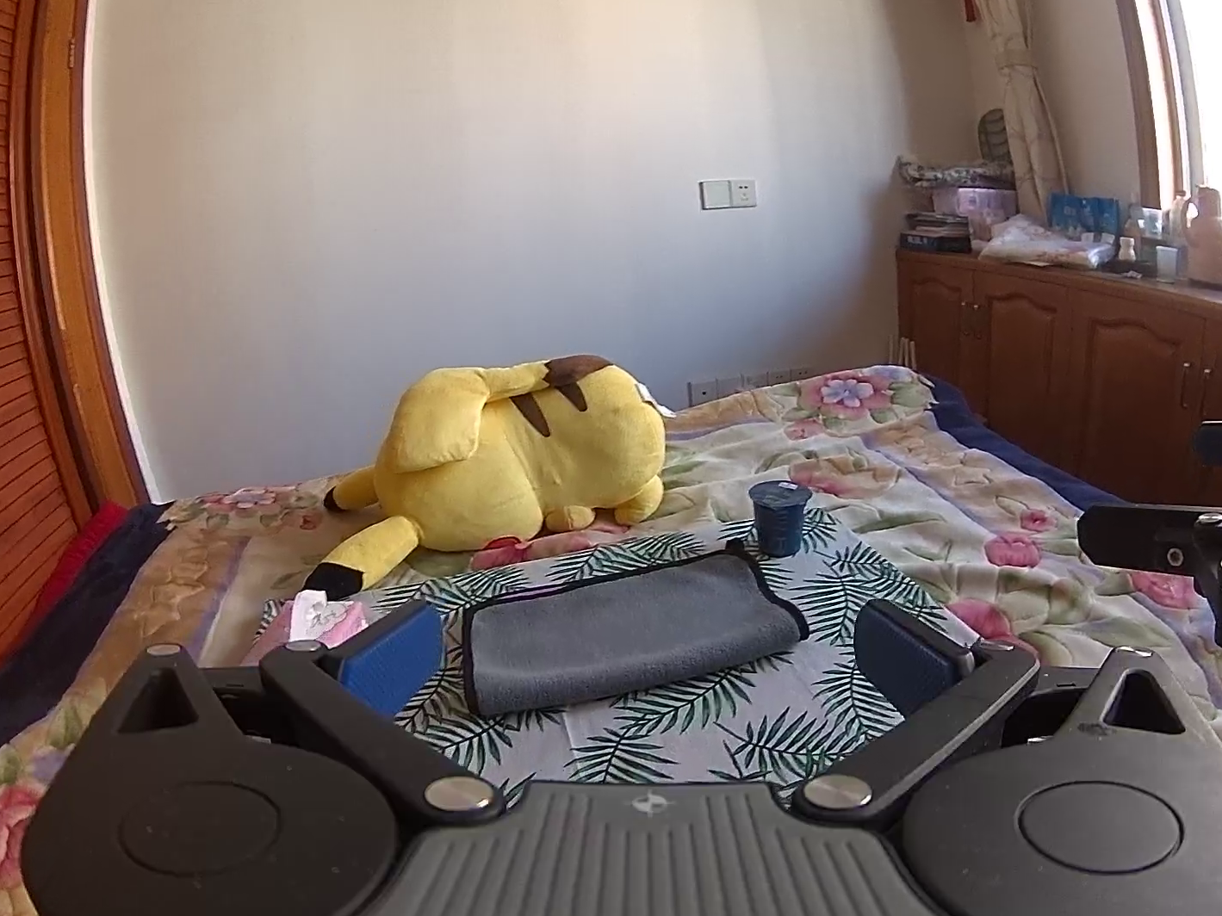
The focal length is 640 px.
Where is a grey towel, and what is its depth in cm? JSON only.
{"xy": [648, 628], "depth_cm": 55.6}
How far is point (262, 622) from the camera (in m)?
0.607
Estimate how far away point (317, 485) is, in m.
0.977
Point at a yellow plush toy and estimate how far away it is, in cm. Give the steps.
Location: (486, 456)
Edge pixels: (452, 369), (495, 539)
Size in the image = √((495 − 452)² + (539 − 369)²) = 175 px
Actual size ≈ 21.7 cm
Depth = focal length × actual size / size in the image = 640 × 21.7 / 175 = 79.4 cm
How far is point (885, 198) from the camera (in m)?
1.830
